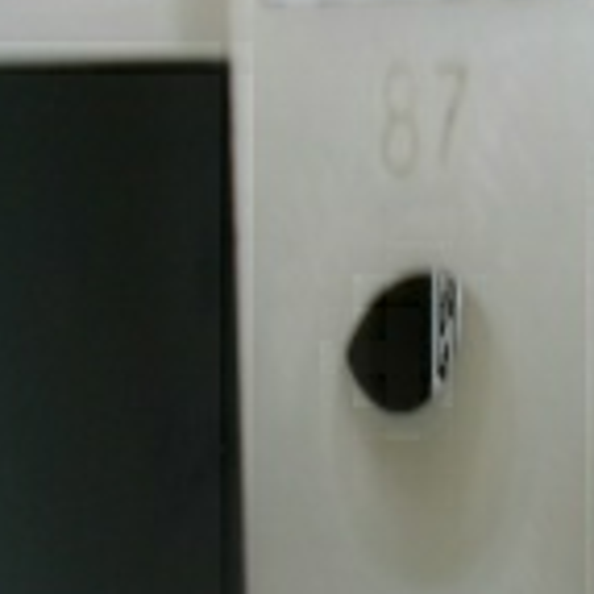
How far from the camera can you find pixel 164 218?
19.6cm

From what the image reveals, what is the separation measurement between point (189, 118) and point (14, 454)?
3.08 inches

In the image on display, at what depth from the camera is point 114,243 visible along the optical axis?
197 millimetres

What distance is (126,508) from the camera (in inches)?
8.10

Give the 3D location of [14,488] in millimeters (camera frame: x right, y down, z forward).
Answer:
(-85, 33, 207)

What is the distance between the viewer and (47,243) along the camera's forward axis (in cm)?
19.8

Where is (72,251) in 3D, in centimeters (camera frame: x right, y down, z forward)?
(-6.5, -0.7, 19.8)

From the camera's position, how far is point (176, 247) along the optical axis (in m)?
0.196

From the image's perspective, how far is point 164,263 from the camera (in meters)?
0.197

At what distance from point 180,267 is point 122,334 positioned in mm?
21

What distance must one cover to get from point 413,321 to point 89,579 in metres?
0.109

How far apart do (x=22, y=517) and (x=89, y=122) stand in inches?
2.80

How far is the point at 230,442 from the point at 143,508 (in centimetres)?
2.9

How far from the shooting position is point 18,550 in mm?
209

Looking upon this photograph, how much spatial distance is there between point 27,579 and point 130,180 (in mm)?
78

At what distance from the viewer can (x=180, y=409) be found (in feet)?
0.661

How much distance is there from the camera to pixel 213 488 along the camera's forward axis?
204 mm

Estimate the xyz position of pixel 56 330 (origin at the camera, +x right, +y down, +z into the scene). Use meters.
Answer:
(-0.070, 0.006, 0.201)
